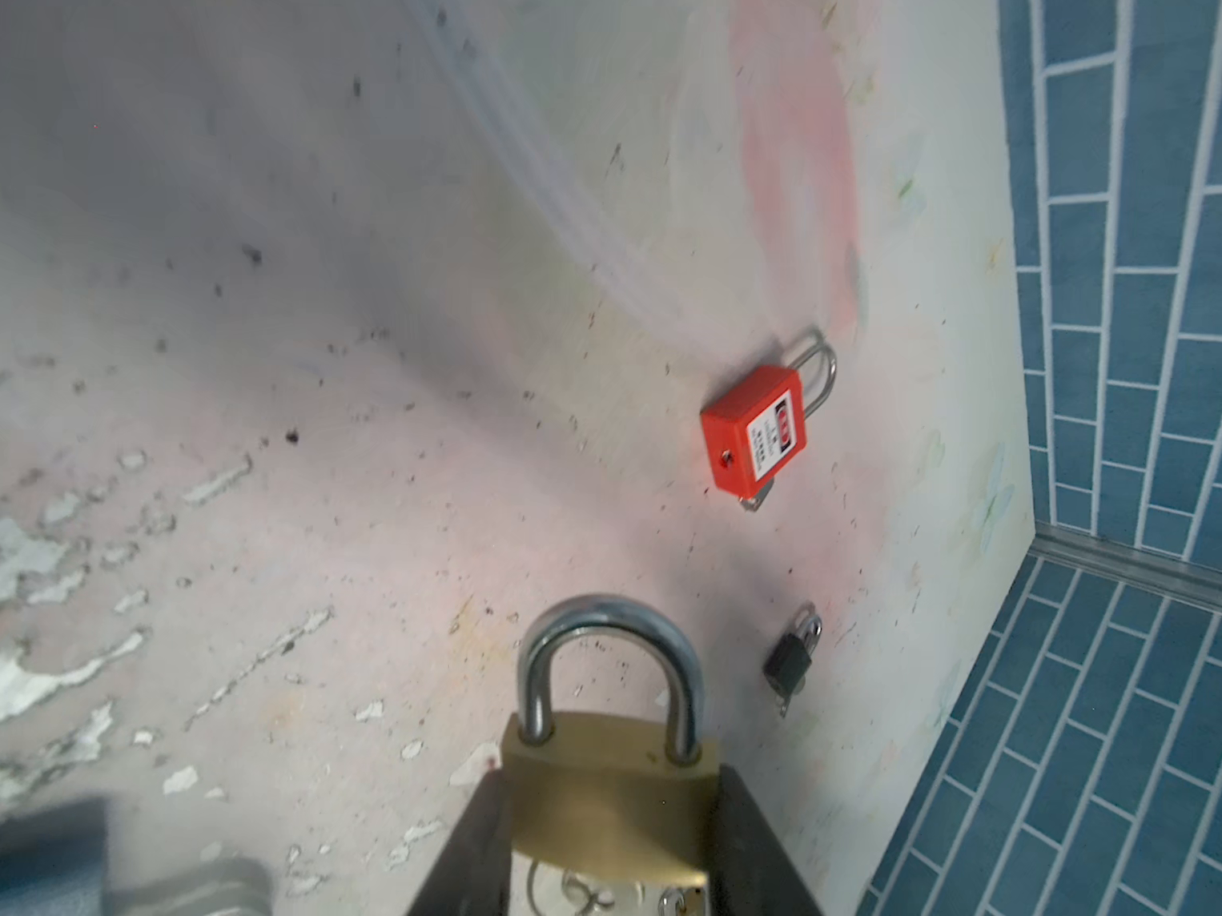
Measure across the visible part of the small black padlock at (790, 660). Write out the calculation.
Physical span ~ 5.7 cm
Edge pixels: (773, 690), (818, 615)
Span in pixels = sqrt((818 - 773)**2 + (690 - 615)**2) = 87 px
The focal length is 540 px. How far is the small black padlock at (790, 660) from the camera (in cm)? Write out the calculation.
Depth = focal length * physical span / span in pixels = 540 * 5.7 / 87 = 35.4 cm
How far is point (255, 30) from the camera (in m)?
0.117
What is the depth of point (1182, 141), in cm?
33.4
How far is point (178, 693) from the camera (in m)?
0.138
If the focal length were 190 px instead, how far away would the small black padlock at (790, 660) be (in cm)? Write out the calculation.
Depth = focal length * physical span / span in pixels = 190 * 5.7 / 87 = 12.4 cm
